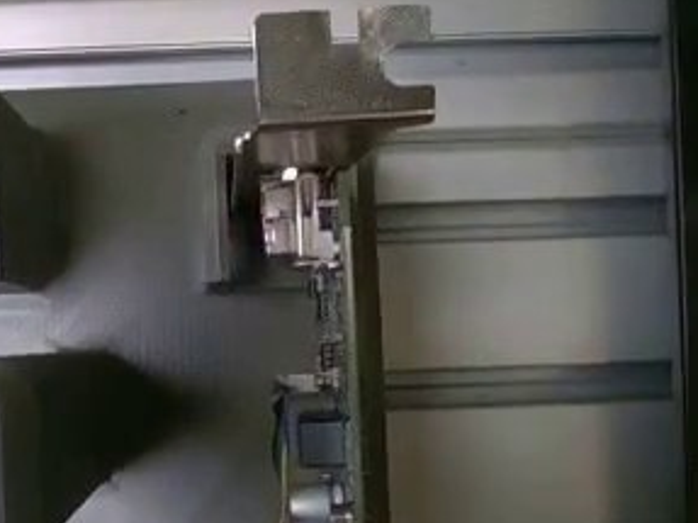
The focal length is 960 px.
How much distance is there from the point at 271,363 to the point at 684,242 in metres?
0.095

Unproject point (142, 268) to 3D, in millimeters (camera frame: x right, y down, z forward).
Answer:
(-48, 2, 218)

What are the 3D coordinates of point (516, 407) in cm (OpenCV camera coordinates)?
(3.9, 3.4, 23.0)

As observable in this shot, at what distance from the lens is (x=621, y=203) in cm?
23.7

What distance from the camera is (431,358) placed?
0.229m

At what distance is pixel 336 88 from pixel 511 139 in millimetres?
137

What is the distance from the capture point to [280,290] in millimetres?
221

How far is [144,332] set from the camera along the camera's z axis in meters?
0.217

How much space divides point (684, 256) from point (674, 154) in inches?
0.91

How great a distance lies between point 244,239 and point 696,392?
0.350ft

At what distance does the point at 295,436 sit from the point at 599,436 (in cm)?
10.5

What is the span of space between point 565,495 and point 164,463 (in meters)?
0.094

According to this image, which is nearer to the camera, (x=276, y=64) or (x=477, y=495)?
(x=276, y=64)

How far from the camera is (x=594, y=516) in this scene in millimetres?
229

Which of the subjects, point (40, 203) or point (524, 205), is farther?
point (524, 205)

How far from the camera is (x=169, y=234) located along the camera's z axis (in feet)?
0.721

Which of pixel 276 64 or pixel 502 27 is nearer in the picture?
pixel 276 64

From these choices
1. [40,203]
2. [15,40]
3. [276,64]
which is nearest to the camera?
[276,64]

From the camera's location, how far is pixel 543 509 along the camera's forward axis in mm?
228

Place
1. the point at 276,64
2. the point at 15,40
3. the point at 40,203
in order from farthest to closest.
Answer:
1. the point at 15,40
2. the point at 40,203
3. the point at 276,64

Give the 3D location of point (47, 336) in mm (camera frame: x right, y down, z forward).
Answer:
(-70, 17, 214)

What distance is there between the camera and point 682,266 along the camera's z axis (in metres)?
0.223

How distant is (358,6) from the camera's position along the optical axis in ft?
0.771
